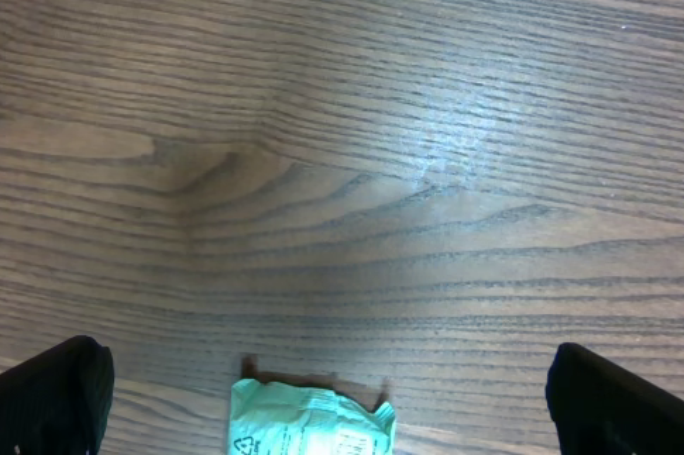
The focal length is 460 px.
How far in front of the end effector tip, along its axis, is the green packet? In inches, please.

Approx. 2.9 inches.

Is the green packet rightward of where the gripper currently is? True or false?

false

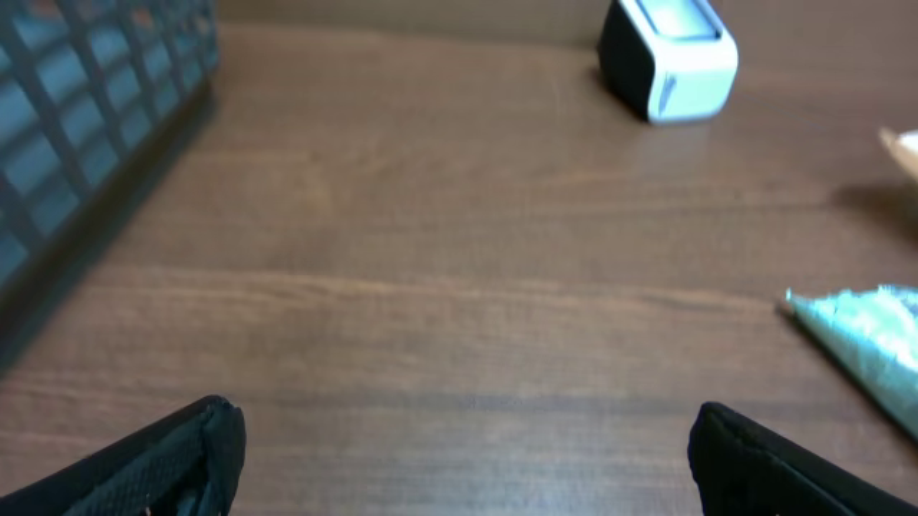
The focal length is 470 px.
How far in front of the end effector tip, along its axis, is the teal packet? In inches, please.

Approx. 5.0 inches.

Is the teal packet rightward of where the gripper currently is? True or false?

true

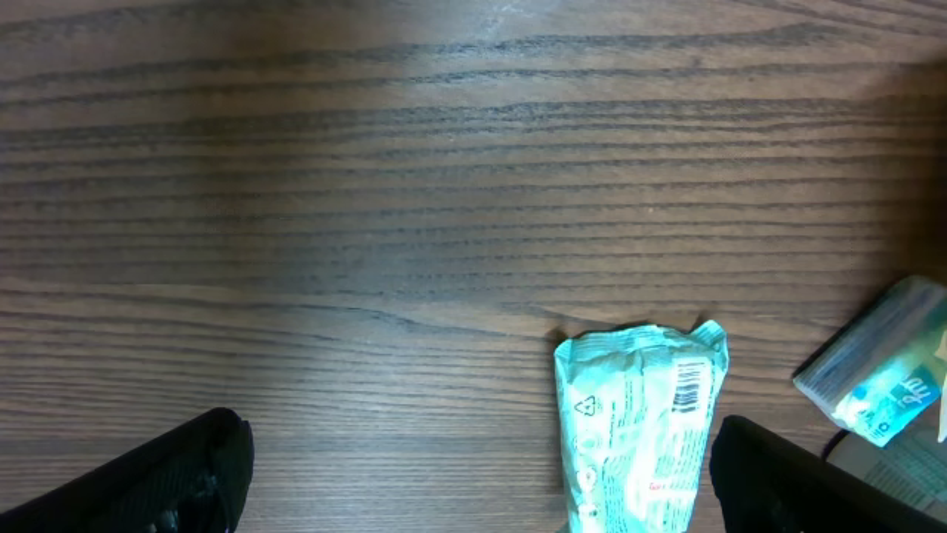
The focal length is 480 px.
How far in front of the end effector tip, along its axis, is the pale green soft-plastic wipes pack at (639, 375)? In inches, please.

Approx. 3.5 inches.

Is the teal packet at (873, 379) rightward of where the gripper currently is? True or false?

true

